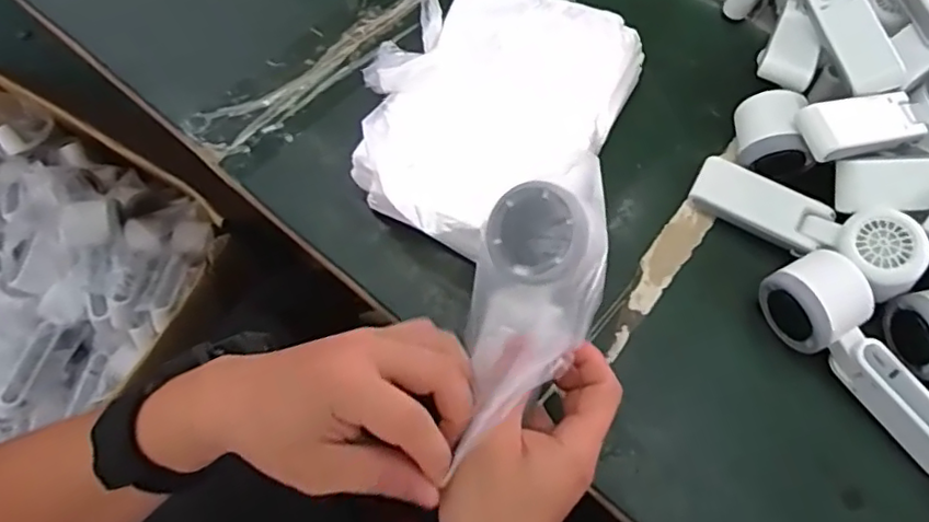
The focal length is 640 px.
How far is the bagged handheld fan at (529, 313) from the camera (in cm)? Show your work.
Edges: (592, 154), (452, 472)
Physical size ≈ 19.1 cm
Apparent size = √((592 − 452)² + (472 − 154)²) = 347 px
Depth = focal length × physical size / apparent size = 640 × 19.1 / 347 = 35.2 cm
